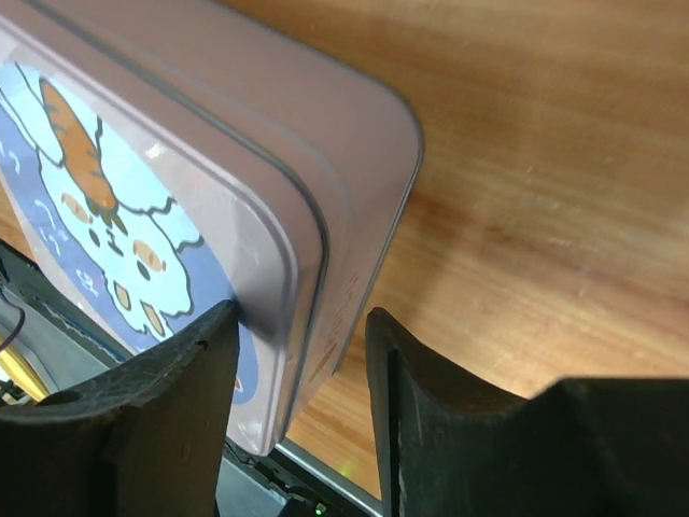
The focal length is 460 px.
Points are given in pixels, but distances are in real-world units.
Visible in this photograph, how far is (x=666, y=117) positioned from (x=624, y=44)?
0.020 meters

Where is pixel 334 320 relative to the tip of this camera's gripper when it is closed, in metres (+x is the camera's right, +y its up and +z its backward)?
(0.010, -0.005, -0.020)

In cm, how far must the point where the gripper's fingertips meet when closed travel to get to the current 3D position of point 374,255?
3.6

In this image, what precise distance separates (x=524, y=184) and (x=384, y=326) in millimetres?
64

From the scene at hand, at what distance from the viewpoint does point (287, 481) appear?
409 millimetres

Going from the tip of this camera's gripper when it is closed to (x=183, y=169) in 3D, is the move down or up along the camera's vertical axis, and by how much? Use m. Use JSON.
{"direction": "up", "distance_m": 0.040}

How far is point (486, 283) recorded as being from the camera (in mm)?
171

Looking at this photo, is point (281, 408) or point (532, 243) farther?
point (281, 408)

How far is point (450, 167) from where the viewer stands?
151 millimetres

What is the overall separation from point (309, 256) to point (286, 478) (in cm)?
35.1

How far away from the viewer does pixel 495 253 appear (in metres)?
0.161

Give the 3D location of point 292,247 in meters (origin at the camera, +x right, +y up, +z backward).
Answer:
(-0.013, 0.003, -0.112)

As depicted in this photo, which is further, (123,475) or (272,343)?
(272,343)

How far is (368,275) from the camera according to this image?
0.179 m

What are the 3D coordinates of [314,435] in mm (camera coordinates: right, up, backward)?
(-22, -128, -333)

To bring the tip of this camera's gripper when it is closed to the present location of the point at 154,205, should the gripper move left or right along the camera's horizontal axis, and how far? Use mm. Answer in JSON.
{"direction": "left", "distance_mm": 45}

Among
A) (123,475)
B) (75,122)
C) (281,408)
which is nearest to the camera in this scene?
(123,475)

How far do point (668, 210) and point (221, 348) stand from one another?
123 millimetres

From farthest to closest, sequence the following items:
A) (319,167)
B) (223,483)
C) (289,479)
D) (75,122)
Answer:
(223,483), (289,479), (75,122), (319,167)

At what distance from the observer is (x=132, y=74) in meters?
0.125

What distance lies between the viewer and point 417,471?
0.069 meters

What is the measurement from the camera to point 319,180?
0.118 metres

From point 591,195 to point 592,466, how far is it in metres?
0.119

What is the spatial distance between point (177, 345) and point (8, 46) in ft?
0.374

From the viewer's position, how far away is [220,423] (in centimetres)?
12.2

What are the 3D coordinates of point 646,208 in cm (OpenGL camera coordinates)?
(8.1, 1.3, -12.7)

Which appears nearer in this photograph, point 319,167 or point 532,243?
point 319,167
